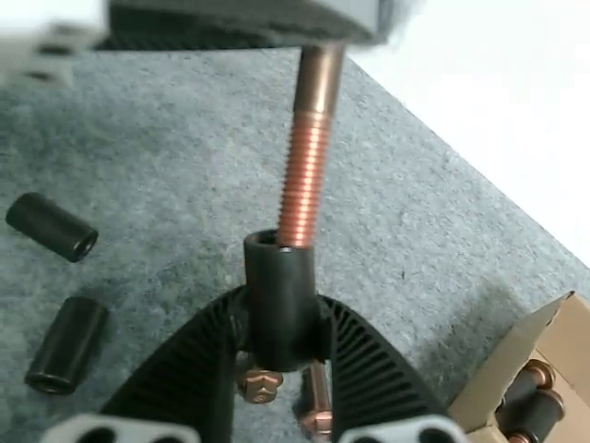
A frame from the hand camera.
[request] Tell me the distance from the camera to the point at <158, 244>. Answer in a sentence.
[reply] The depth is 21.6 centimetres.
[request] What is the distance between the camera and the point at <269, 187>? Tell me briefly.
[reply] Somewhere near 28.2 centimetres.
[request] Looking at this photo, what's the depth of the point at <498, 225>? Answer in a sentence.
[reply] It's about 39.0 centimetres away.
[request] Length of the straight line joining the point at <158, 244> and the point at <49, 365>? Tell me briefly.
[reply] Somewhere around 7.8 centimetres.
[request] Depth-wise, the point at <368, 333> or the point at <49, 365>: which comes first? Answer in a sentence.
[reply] The closer one is the point at <368, 333>.
